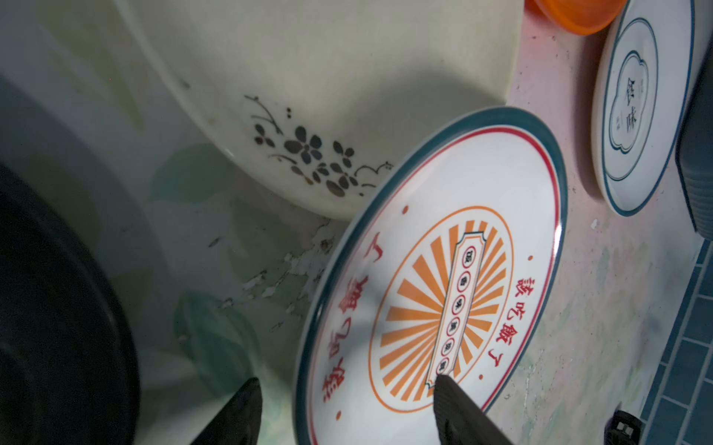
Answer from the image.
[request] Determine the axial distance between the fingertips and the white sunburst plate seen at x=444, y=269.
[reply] The white sunburst plate seen at x=444, y=269 is 0.040 meters ahead.
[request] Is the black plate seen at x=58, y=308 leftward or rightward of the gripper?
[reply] left
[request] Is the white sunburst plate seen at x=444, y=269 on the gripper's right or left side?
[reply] Right, that's it.
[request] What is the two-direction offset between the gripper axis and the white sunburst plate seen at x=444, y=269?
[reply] The alignment correction needed for the white sunburst plate seen at x=444, y=269 in the tool frame is 0.048 meters right and 0.023 meters up.
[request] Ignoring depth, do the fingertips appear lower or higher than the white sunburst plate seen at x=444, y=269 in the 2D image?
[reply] In the 2D image, the fingertips appear lower than the white sunburst plate seen at x=444, y=269.
